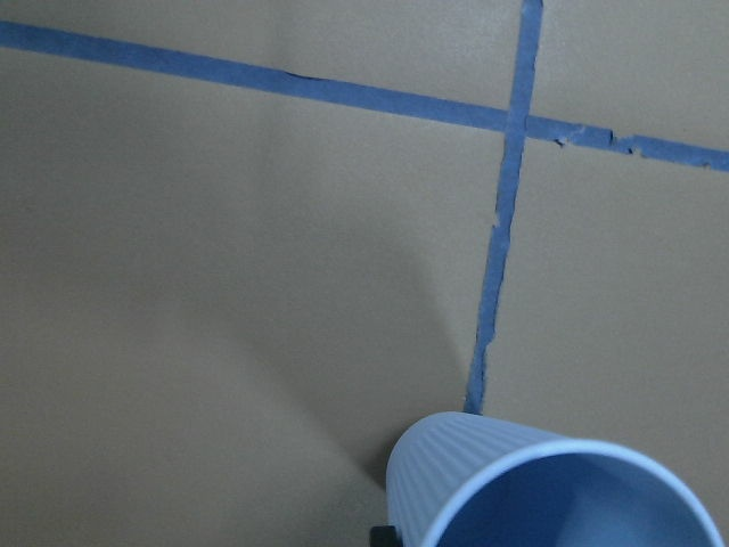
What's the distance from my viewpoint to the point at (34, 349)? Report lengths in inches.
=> 8.5 inches
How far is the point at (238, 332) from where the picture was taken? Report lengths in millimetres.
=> 227 millimetres
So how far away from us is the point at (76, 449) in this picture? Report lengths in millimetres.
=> 220 millimetres
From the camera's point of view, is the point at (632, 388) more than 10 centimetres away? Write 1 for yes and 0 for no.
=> 1
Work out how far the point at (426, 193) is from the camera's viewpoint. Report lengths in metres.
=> 0.235 metres
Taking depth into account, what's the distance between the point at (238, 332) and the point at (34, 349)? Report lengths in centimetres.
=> 8.2 centimetres
